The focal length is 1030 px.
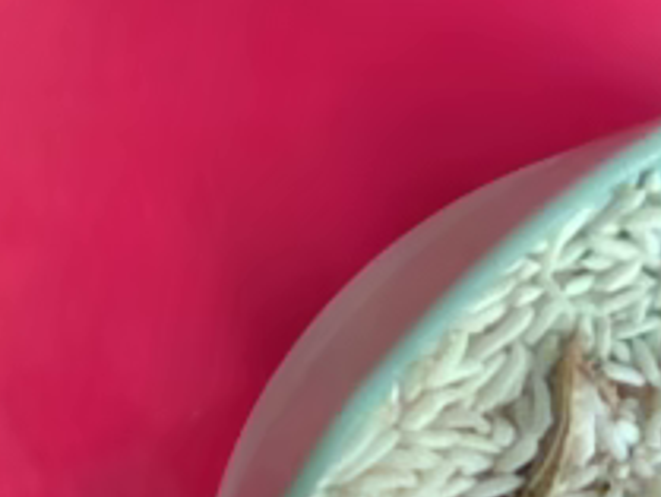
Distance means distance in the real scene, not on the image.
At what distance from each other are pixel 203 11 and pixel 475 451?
0.054 meters

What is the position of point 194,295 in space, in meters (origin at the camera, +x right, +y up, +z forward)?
(-0.015, -0.005, 0.110)

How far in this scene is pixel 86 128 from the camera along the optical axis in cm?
10.5

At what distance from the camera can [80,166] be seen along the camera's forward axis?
0.105m

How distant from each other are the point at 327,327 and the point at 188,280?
16mm

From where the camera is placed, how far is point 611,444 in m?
0.115

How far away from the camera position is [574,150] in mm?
119

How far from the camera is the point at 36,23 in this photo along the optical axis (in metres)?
0.101

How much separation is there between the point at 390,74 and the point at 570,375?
3.7 cm

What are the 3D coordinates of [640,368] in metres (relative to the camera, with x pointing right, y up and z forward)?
(0.032, -0.013, 0.117)

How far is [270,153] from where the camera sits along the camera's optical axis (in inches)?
4.35

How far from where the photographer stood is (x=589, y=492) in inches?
4.50

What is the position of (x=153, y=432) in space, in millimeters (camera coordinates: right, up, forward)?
(-20, -20, 111)

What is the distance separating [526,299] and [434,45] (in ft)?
0.093

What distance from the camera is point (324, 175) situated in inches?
4.43

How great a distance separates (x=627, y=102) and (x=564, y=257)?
2.0 centimetres

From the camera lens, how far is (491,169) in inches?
4.65
